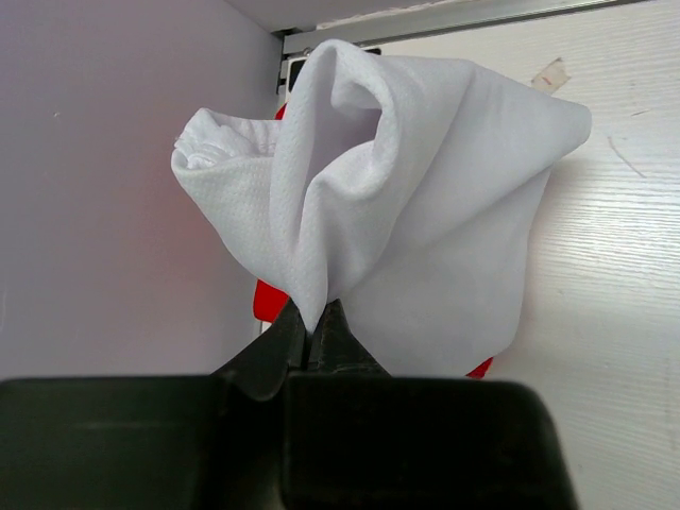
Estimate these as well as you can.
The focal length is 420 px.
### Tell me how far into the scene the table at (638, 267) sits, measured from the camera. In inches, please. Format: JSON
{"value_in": 11.8}

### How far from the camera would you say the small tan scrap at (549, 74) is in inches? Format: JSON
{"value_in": 13.1}

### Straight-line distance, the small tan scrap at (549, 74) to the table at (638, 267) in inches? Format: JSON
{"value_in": 6.5}

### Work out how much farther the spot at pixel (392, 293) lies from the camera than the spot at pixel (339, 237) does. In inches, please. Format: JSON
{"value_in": 1.6}

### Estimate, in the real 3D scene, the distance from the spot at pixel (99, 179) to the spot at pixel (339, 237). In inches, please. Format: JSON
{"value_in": 11.7}

